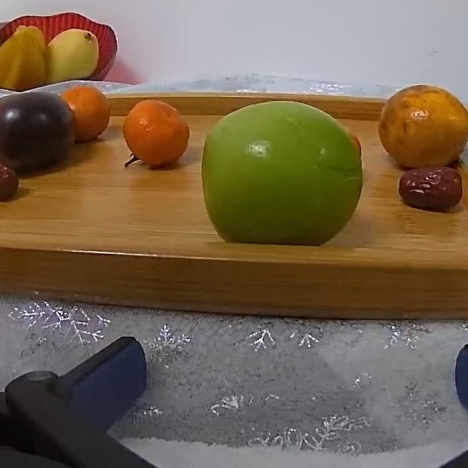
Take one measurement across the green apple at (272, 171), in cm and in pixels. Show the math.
Actual span ≈ 5.5 cm
Opposite edges: (201, 169), (362, 174)
Apparent span = √((362 - 201)² + (174 - 169)²) = 161 px
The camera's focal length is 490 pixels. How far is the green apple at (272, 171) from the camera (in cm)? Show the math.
Distance from the camera = focal length · actual span / apparent span = 490 · 5.5 / 161 = 16.7 cm
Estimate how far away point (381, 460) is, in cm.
11.9
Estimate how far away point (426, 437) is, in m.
0.127
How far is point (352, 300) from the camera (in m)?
0.161
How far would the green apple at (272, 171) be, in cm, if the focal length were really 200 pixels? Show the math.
Distance from the camera = focal length · actual span / apparent span = 200 · 5.5 / 161 = 6.8 cm
